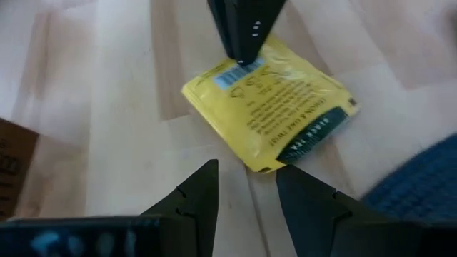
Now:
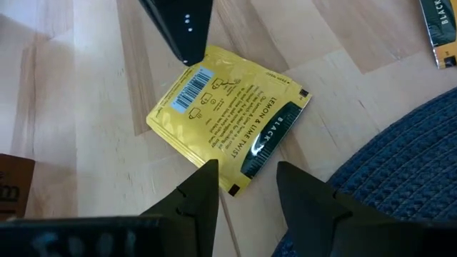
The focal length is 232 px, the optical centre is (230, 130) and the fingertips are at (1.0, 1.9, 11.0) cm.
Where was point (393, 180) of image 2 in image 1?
[437, 198]
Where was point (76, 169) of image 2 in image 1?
[89, 148]
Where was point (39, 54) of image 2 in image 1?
[54, 21]
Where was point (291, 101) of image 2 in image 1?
[340, 105]
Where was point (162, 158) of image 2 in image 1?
[190, 147]
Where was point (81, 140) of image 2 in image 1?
[96, 119]
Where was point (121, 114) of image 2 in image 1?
[144, 94]
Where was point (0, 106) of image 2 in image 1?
[0, 70]
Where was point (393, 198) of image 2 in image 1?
[436, 215]
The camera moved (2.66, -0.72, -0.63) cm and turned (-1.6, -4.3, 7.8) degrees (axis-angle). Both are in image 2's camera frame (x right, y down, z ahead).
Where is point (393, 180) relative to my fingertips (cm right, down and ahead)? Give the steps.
In image 1: (437, 198)
Lens distortion: small
Without the rotation = (437, 198) rotated by (1.6, 4.3, -7.8) degrees = (477, 164)
Parallax in x = 477 - 393 = 84 px
Pixels from centre = 477 - 230 = 247 px
Depth = (focal length * move right - pixels from centre * move ahead) / parallax = (232 * 2.66 - 247 * (-0.63)) / 84 = (617.12 - (-155.61)) / 84 = 772.73 / 84 = 9.2 cm
Right of the camera = (x - centre x) * depth / focal length = (393 - 230) * 9.2 / 232 = 6.5 cm
Down from the camera = (y - centre y) * depth / focal length = (180 - 130) * 9.2 / 232 = 2.0 cm
From the fingertips = (right, down, depth) - fingertips = (6.5, 2.0, 9.2) - (1.0, 1.9, 11.0) = (5.5, 0.1, -1.8) cm
Between the fingers? no
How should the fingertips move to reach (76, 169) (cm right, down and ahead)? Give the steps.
In image 1: (89, 148)
Lens distortion: small
Without the rotation = (89, 148) rotated by (1.6, 4.3, -7.8) degrees = (115, 158)
Parallax in x = 115 - 76 = 39 px
Pixels from centre = 115 - 230 = -115 px
Depth = (focal length * move right - pixels from centre * move ahead) / parallax = (232 * 2.66 - (-115) * (-0.63)) / 39 = (617.12 - 72.45) / 39 = 544.67 / 39 = 14.0 cm
Right of the camera = (x - centre x) * depth / focal length = (76 - 230) * 14.0 / 232 = -9.3 cm
Down from the camera = (y - centre y) * depth / focal length = (169 - 130) * 14.0 / 232 = 2.4 cm
From the fingertips = (right, down, depth) - fingertips = (-9.3, 2.4, 14.0) - (1.0, 1.9, 11.0) = (-10.3, 0.5, 3.0) cm
Between the fingers? no
